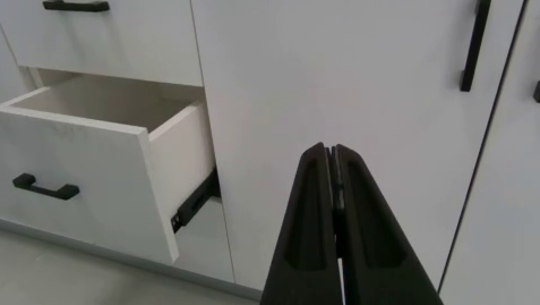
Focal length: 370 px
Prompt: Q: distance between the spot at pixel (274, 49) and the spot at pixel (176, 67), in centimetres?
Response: Somewhere around 16.5 centimetres.

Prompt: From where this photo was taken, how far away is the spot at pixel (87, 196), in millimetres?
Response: 583 millimetres, roughly.

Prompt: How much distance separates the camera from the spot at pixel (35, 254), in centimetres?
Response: Roughly 106.2 centimetres from the viewpoint.

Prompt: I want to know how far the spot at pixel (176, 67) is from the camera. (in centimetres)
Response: 57.7 centimetres or so.

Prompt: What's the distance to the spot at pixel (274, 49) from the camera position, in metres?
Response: It's roughly 0.501 metres from the lens.

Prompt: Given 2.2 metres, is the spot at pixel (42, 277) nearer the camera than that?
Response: yes

